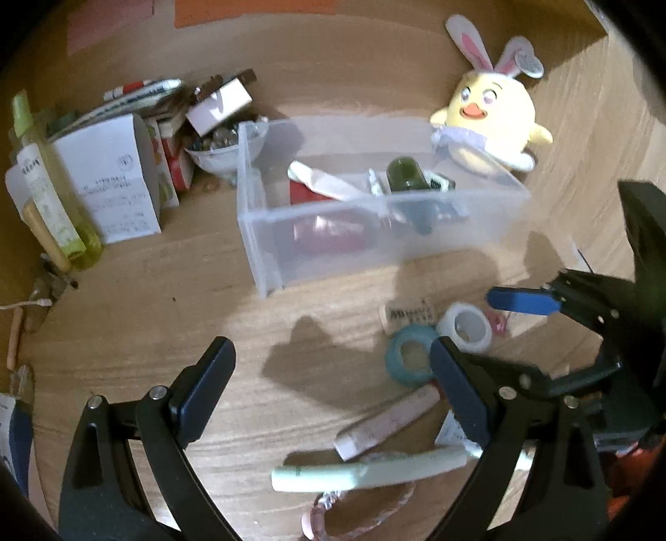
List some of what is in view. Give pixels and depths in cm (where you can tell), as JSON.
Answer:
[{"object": "clear plastic bin", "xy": [374, 237]}, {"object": "bowl", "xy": [224, 153], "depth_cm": 24.0}, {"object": "yellow-green bottle", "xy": [50, 195]}, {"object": "teal tape roll", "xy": [410, 360], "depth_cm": 16.2}, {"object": "yellow plush chick", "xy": [487, 121], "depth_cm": 26.3}, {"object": "long mint stick", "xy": [370, 470], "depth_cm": 10.1}]

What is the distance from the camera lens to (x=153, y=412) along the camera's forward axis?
0.174 feet

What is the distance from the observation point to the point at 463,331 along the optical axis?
161 mm

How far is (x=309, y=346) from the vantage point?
166mm

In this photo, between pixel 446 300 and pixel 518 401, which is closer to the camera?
pixel 518 401

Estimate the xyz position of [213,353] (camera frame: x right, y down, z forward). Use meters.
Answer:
(-0.047, 0.034, 0.090)

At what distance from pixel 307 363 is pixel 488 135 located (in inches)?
13.98

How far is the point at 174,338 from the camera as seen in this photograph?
15.8 centimetres

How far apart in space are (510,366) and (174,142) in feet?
1.13

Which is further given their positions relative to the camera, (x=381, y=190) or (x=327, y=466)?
(x=381, y=190)

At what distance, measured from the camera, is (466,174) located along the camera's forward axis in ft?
0.89

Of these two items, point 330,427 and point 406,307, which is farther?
point 406,307

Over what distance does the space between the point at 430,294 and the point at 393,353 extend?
2.83 inches

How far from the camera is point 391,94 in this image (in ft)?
1.09

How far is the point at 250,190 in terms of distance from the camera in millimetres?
154

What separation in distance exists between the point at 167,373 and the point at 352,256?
0.529 feet

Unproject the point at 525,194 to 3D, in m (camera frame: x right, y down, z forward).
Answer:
(0.186, -0.073, 0.188)

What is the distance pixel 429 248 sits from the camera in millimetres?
212
